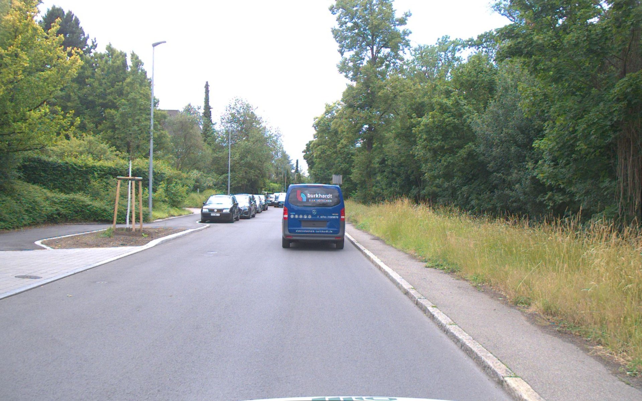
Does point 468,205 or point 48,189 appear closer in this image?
point 48,189

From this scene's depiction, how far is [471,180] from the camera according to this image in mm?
36380

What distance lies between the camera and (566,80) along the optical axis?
51.5 feet

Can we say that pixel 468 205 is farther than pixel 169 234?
Yes

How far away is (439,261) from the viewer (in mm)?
12200

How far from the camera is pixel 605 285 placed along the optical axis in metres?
6.01

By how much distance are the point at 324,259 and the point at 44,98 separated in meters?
11.7

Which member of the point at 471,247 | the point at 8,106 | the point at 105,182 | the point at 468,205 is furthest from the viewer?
the point at 468,205

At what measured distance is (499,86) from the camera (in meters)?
25.7

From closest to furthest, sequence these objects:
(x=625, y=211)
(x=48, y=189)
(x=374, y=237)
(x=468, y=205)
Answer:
(x=625, y=211)
(x=374, y=237)
(x=48, y=189)
(x=468, y=205)

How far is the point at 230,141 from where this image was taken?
72.6 m

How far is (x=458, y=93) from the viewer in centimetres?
3253

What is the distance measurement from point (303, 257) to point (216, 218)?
1520 cm

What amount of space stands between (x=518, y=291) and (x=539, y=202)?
18.6 meters

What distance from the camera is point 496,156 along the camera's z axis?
85.7 feet

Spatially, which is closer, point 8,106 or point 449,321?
point 449,321

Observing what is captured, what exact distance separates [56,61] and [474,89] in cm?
2267

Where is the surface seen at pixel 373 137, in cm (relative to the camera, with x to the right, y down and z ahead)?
(411, -493, 4650)

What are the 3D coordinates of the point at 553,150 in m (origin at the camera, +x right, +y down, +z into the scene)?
(7.62, -1.49, 18.11)

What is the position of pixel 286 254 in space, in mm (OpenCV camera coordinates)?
(-1064, 1459, 14384)

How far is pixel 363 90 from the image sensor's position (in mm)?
44594

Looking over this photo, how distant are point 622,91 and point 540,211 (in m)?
11.1

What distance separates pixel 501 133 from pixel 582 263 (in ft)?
62.8
